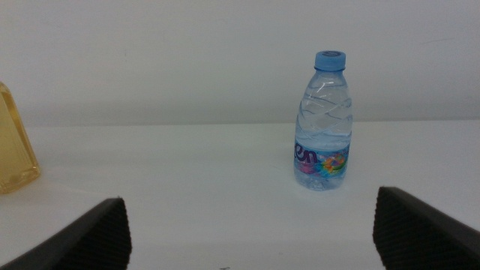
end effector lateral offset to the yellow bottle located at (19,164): 300 mm to the left
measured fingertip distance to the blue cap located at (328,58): 279 mm
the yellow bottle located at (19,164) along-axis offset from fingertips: 308 mm
